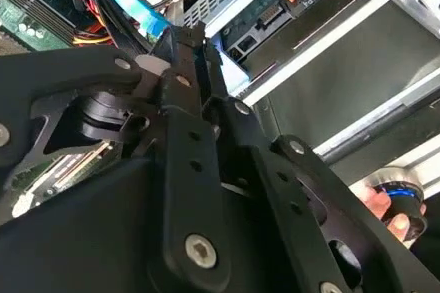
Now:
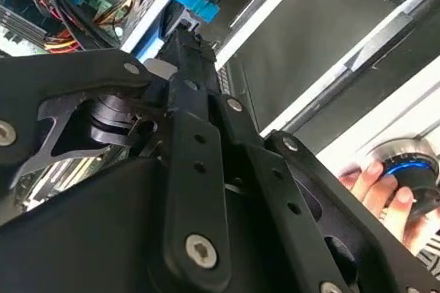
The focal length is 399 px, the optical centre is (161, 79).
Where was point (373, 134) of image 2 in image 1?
hidden
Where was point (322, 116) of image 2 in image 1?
[370, 147]
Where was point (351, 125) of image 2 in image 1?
[395, 158]
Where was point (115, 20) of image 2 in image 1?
hidden
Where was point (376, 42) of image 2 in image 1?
[434, 82]
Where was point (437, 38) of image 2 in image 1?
out of view
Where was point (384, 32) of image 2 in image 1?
out of view
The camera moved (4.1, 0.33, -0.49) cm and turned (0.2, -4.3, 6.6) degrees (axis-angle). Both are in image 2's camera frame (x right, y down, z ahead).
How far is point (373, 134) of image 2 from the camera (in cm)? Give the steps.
Match in image 1: hidden, so can't triangulate
Depth by eye ~ 40.8 cm
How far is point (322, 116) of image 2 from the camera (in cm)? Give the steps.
Match in image 1: (370, 147)
Lens distortion: small
Corrected for the turn = (370, 147) rotated by (-0.2, 4.3, -6.6) degrees = (417, 124)
Disparity in x = 417 - 322 = 95 px
Pixels from centre = 417 - 161 = 256 px
Depth = (focal length * move right - pixels from centre * move ahead) / disparity = (399 * 4.1 - 256 * (-0.49)) / 95 = (1635.9 - (-125.44)) / 95 = 1761.34 / 95 = 18.5 cm
